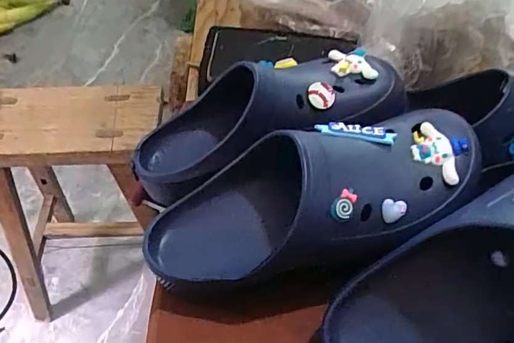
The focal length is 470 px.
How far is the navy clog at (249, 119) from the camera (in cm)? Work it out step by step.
Opposite edges: (131, 169), (391, 65)
Physical size ≈ 26.3 cm
Size in the image = sqrt((391 - 131)^2 + (169 - 65)^2) = 280 px
Distance from the camera = focal length * physical size / size in the image = 470 * 26.3 / 280 = 44.1 cm
